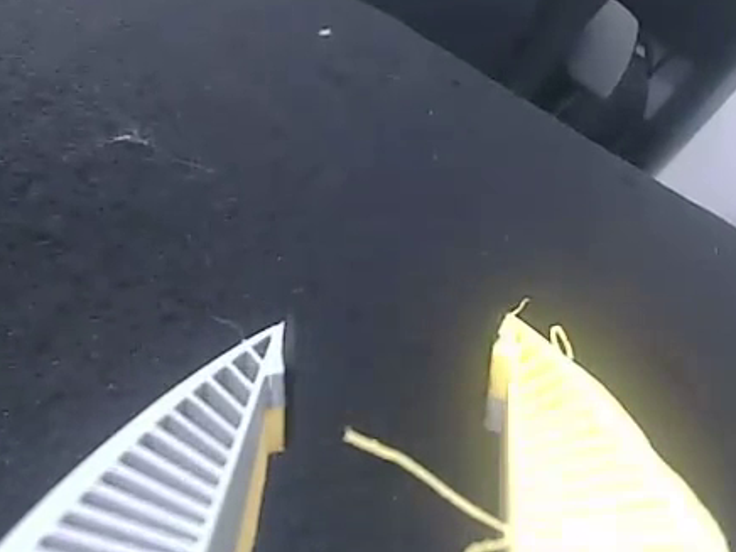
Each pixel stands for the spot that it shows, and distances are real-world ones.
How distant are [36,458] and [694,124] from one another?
1791 millimetres

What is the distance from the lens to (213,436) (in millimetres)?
102

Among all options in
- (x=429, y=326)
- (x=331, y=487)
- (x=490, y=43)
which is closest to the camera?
(x=331, y=487)

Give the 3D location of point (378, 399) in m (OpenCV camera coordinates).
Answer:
(0.004, 0.041, 0.256)

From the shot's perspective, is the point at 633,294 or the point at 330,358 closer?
the point at 330,358

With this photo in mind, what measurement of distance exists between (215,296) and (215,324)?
1.2 cm

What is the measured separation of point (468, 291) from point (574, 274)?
0.220ft

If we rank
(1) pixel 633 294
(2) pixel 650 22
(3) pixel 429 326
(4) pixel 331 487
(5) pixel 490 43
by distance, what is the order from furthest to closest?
(2) pixel 650 22, (5) pixel 490 43, (1) pixel 633 294, (3) pixel 429 326, (4) pixel 331 487

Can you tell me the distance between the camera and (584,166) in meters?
0.413

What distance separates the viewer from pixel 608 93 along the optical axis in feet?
2.813

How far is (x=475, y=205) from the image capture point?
34.9 cm

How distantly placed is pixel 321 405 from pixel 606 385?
130mm

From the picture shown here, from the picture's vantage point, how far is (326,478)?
230 mm

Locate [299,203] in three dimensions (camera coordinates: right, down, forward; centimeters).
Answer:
(-2.7, -2.8, 29.8)

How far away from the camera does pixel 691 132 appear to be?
1.759 m

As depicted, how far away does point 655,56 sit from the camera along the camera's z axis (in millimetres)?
1694

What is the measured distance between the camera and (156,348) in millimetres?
233

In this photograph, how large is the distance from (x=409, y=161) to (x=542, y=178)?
0.081 m

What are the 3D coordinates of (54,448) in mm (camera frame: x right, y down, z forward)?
(-81, 44, 204)

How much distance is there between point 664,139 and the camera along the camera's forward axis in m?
1.786

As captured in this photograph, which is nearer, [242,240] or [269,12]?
[242,240]

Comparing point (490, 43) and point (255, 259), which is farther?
point (490, 43)

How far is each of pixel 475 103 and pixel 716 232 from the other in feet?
0.509
